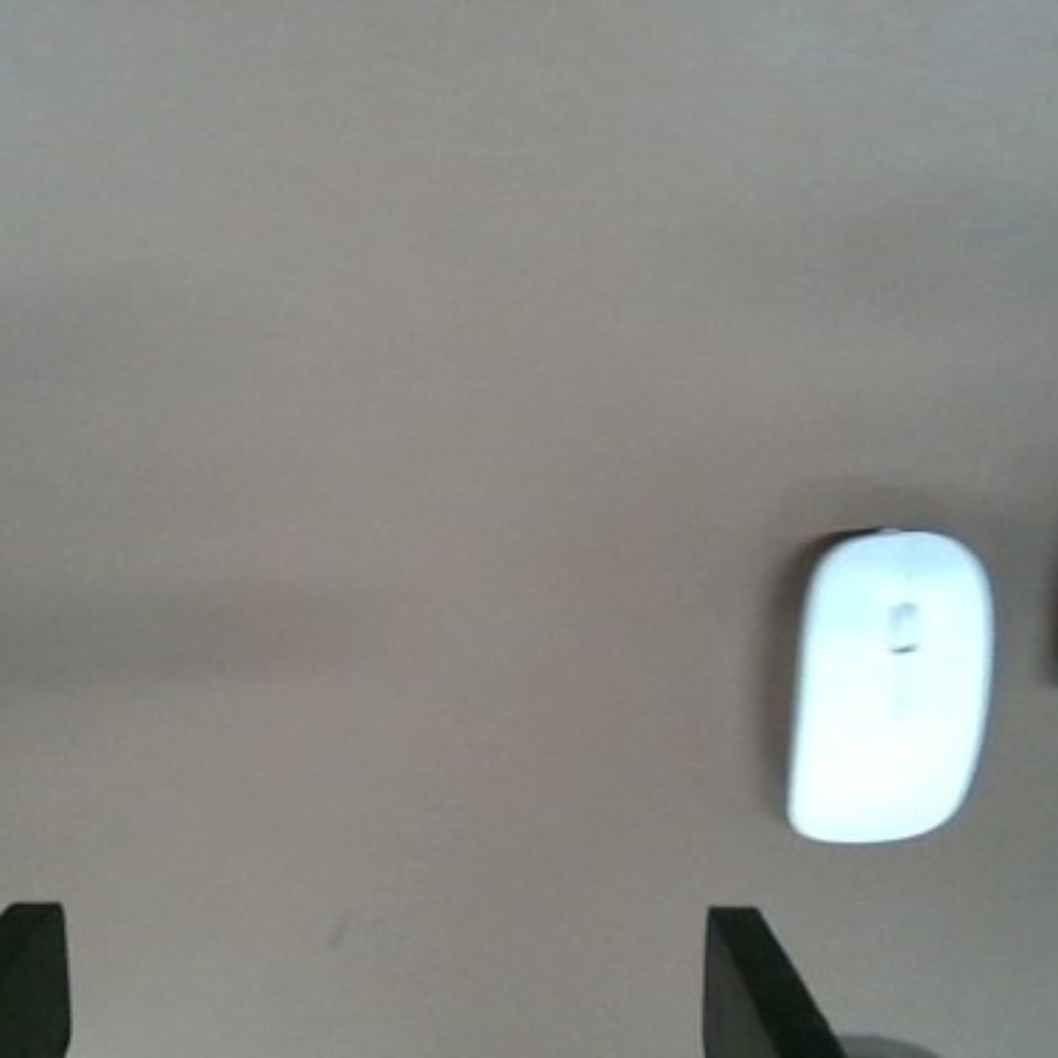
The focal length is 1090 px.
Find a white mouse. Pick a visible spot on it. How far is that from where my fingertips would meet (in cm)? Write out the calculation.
Where the fingertips would meet: pixel (385, 965), depth ≈ 16.4 cm
White mouse: pixel (897, 647), depth ≈ 33.5 cm
Ahead = object depth − fingertip depth = 33.5 − 16.4 = 17.1 cm
Right of the fingertips ≈ 14.7 cm
Down from the fingertips ≈ -3.4 cm
Distance = √(ahead² + right² + down²) = √(17.1² + 14.7² + (-3.4)²) = 22.8 cm
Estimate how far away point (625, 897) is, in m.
0.394
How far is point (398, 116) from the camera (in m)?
0.304
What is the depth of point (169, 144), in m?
0.307
